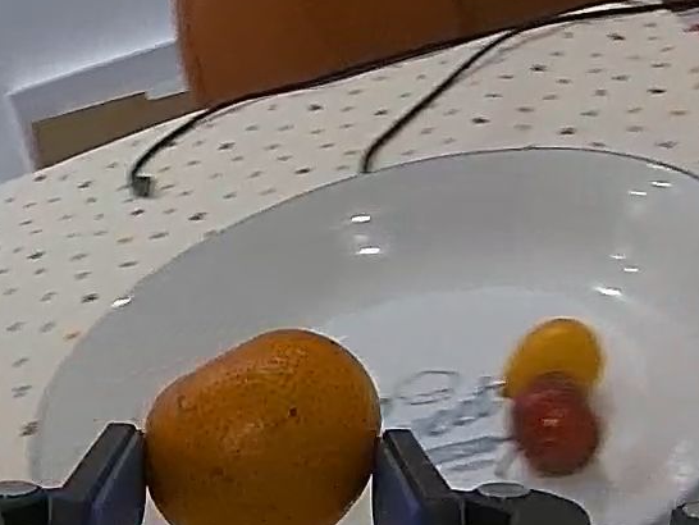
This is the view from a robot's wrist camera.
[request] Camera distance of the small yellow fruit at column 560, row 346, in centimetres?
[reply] 23.9 centimeters
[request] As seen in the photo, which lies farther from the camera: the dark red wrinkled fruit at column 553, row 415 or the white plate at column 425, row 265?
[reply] the white plate
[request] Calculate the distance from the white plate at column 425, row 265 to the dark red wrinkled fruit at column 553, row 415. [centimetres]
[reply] 10.9 centimeters
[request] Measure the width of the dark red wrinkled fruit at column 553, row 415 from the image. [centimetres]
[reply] 1.9 centimeters
